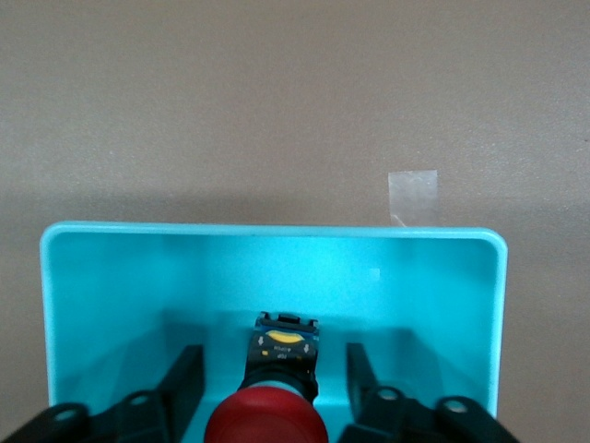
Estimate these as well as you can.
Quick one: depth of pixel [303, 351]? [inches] Close to 5.4 in.
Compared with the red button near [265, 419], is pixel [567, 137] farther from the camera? yes
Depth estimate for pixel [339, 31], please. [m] Depth: 0.168 m.
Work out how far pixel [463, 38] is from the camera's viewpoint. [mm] It's 167 mm away.
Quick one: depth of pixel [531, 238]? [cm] Maybe 17.4 cm.
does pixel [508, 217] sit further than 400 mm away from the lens no
